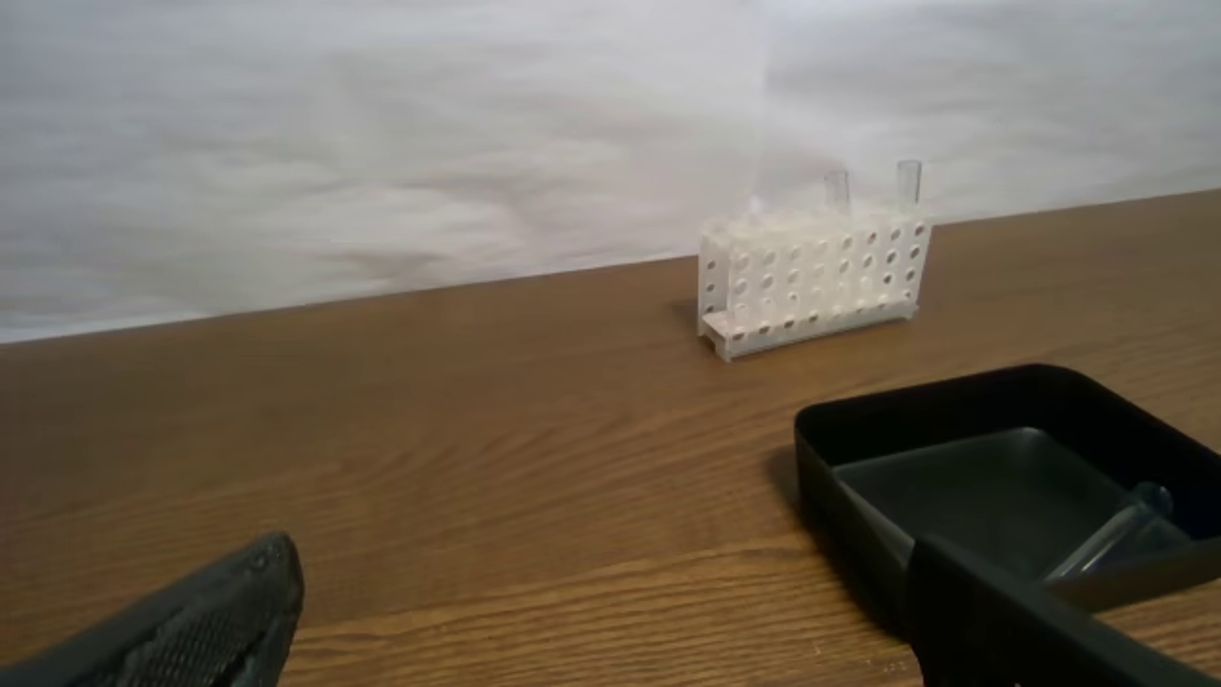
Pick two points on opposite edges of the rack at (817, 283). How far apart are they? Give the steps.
Actual size: about 18.7 cm
Edges: (698, 285), (932, 230)
Size in pixels = sqrt((932 - 698)^2 + (285 - 230)^2) = 240 px
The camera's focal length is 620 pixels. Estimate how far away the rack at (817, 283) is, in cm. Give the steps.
Depth = focal length * actual size / size in pixels = 620 * 18.7 / 240 = 48.3 cm
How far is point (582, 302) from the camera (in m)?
0.586
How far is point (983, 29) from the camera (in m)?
0.597
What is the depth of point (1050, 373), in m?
0.367
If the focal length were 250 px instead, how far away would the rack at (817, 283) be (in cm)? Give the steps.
Depth = focal length * actual size / size in pixels = 250 * 18.7 / 240 = 19.5 cm
